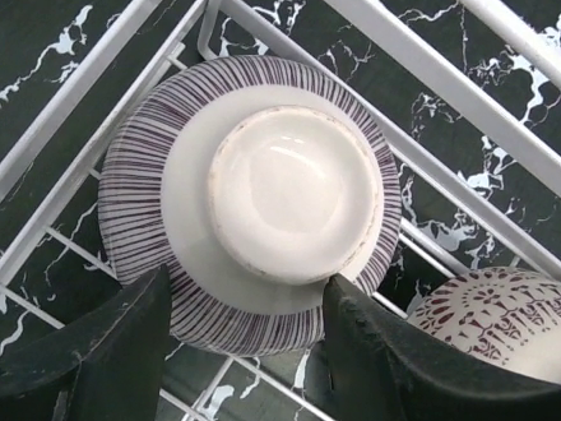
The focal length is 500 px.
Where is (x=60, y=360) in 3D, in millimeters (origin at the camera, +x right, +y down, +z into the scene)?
(-37, 25, 80)

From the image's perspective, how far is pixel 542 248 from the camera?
0.894 feet

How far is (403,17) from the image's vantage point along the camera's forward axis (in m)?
0.268

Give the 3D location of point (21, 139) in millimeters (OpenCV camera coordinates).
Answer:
(-115, -32, 215)

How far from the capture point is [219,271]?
14.2 cm

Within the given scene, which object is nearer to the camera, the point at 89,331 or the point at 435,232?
the point at 89,331

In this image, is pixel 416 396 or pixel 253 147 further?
pixel 253 147

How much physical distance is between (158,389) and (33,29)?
0.179 metres

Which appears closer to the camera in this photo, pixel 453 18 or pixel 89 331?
pixel 89 331

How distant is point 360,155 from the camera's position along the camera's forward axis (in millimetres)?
145

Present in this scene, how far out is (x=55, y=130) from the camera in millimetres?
222

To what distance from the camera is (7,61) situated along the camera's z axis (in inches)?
8.54

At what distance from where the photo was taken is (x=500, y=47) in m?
0.281

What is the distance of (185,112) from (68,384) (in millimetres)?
98

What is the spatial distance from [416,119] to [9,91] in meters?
0.198

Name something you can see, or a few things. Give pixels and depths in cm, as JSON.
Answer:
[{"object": "dotted bowl", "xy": [515, 320], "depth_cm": 18.0}, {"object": "upturned purple-striped bowl", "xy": [260, 199], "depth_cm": 13.8}]

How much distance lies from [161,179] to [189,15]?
0.379ft

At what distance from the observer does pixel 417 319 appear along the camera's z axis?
0.658ft
